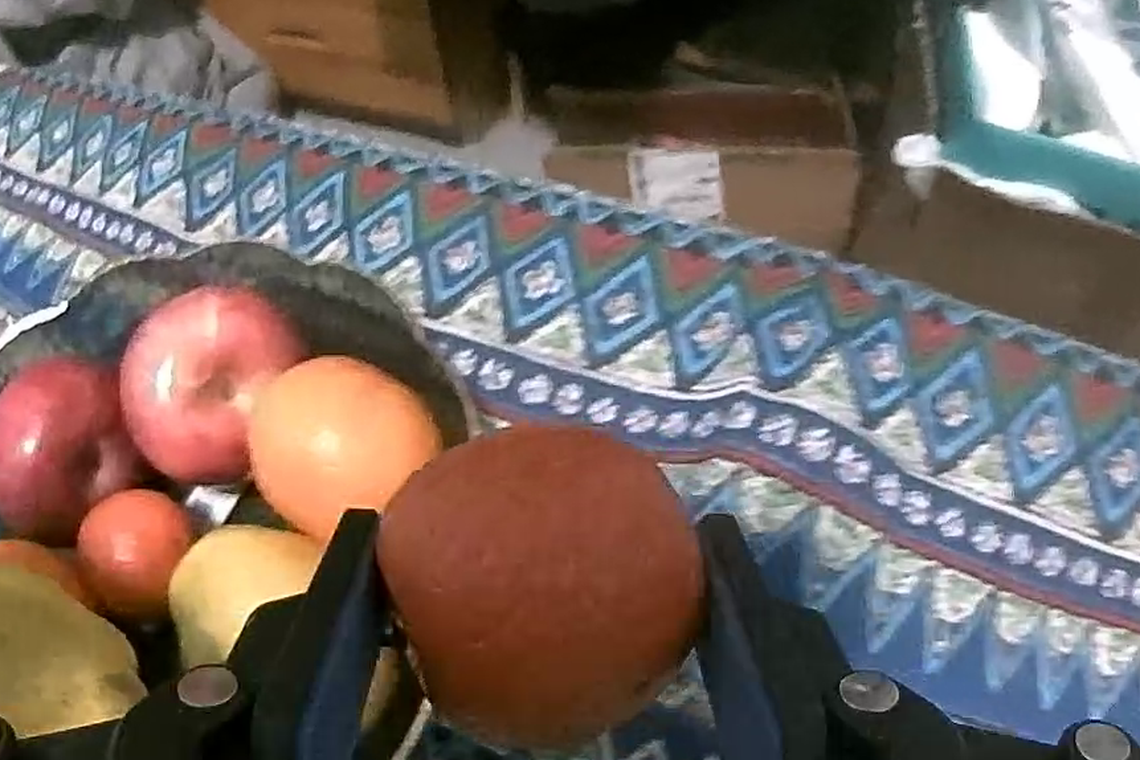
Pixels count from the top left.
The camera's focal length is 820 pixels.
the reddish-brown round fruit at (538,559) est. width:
0.04m
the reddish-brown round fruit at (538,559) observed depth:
0.10m
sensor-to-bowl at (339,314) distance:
0.28m
